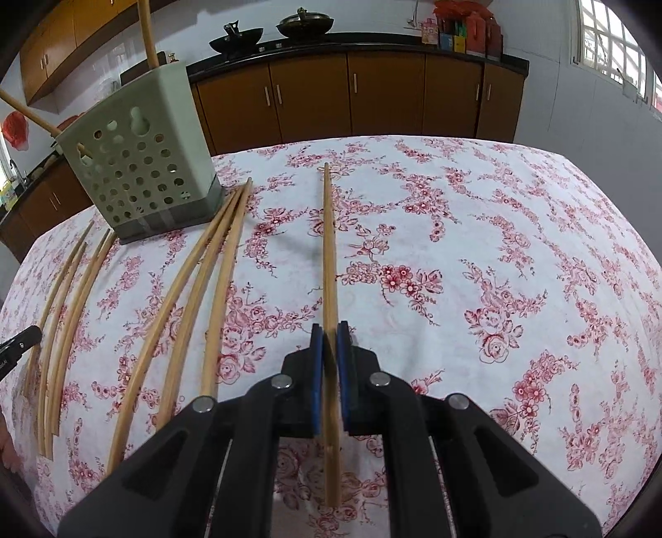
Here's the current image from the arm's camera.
Measured from the camera, is the spot at pixel (415, 415) farther than the spot at pixel (165, 222)? (Y/N) N
If I drew a straight line from the spot at pixel (415, 415) to the spot at pixel (165, 222), how long would it be? Report lengths in millimeters. A rough figure will do. Say it as you would aloud. two hundred forty-two millimetres
Can you see whether the spot at pixel (355, 411) or the spot at pixel (239, 228) is farther from the camera? the spot at pixel (239, 228)
please estimate depth for the spot at pixel (537, 220)
Report lengths in millimeters. A rough figure will do. Say it as you would aloud. one hundred eighty-two millimetres
Which is at a greater distance from the camera, the spot at pixel (375, 445) or the spot at pixel (317, 273)? the spot at pixel (317, 273)
